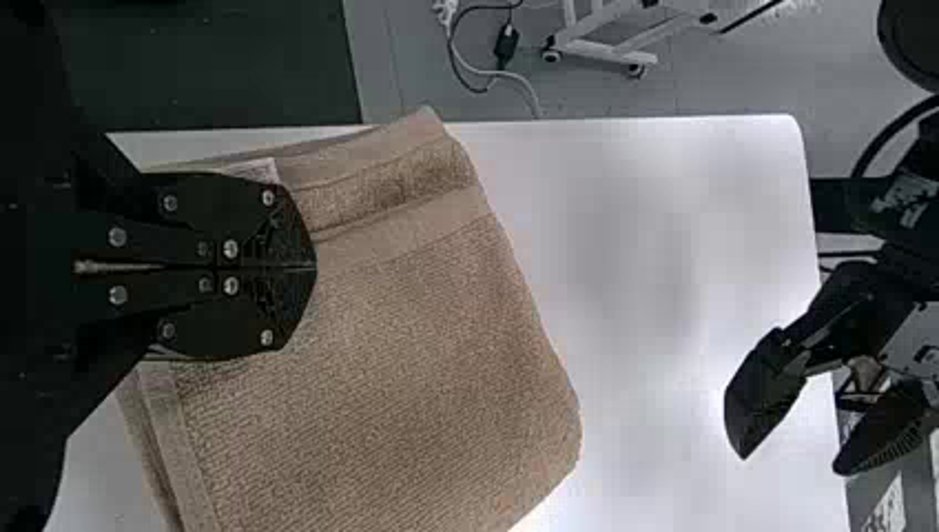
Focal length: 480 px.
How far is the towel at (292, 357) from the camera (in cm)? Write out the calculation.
Real size ≈ 19.8 cm
Edge pixels: (118, 397), (533, 304)
Size in the image = √((533 - 118)² + (397 - 304)²) = 425 px
Distance = focal length × real size / size in the image = 480 × 19.8 / 425 = 22.4 cm
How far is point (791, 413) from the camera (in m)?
0.53
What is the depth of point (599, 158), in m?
0.36
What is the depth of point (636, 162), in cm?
38.6
